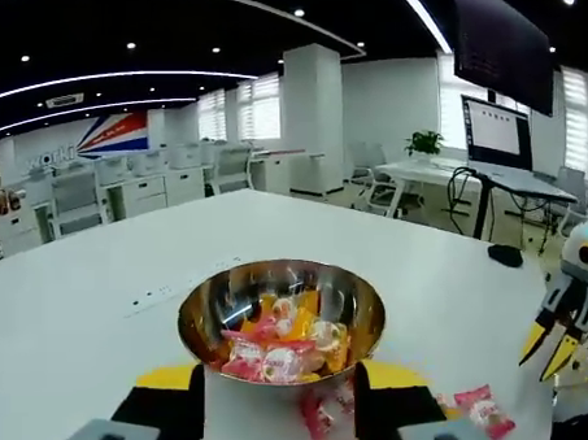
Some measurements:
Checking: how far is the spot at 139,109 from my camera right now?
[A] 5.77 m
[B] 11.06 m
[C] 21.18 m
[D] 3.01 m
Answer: [A] 5.77 m
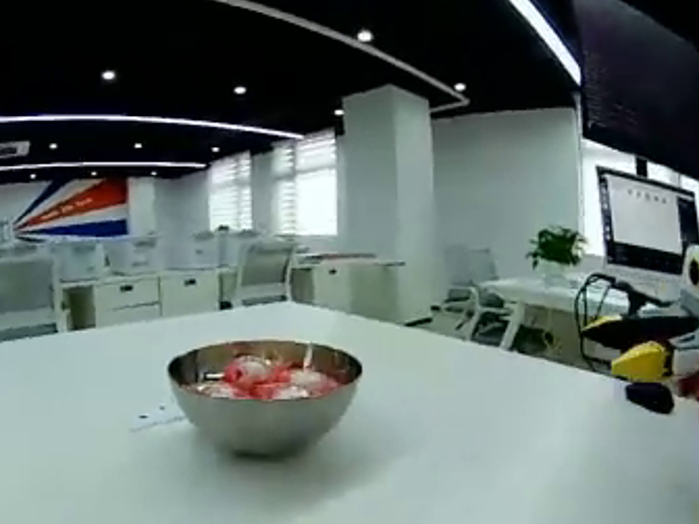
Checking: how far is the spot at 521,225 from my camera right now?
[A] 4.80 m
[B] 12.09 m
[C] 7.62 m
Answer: [A] 4.80 m
